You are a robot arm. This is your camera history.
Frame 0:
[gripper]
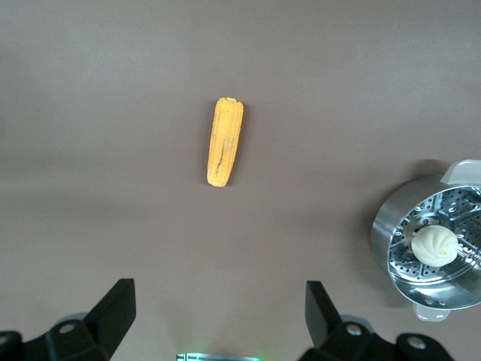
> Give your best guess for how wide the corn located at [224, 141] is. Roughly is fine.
5 cm
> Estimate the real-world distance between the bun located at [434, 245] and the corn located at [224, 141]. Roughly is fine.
43 cm
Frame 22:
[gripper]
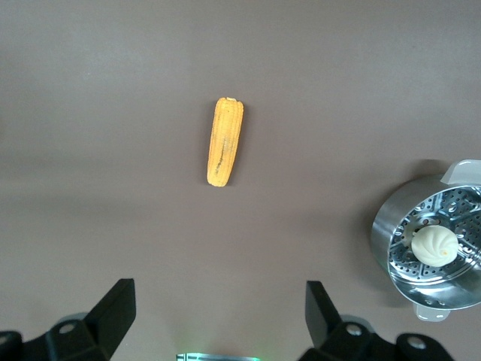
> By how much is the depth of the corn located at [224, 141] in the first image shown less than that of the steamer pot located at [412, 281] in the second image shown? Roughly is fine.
10 cm
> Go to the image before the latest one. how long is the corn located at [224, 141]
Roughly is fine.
15 cm
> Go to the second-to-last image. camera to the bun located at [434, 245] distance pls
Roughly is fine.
53 cm
